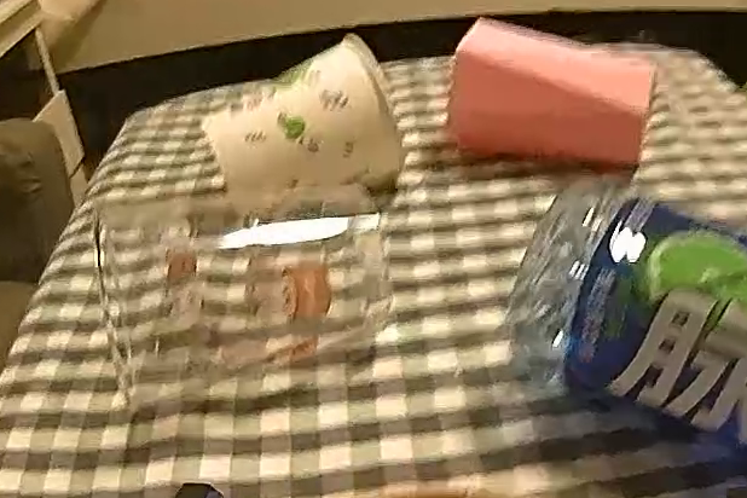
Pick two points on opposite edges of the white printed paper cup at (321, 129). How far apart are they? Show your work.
True size ≈ 8.1 cm
Edges: (219, 168), (389, 105)
Apparent size = √((389 − 219)² + (168 − 105)²) = 181 px
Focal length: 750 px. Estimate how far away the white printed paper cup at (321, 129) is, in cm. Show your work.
Depth = focal length × true size / apparent size = 750 × 8.1 / 181 = 33.6 cm
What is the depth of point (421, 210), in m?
0.35
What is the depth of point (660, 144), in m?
0.39
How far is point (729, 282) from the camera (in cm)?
20.0
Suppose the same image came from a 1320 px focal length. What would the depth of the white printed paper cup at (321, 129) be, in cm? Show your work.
Depth = focal length × true size / apparent size = 1320 × 8.1 / 181 = 59.1 cm
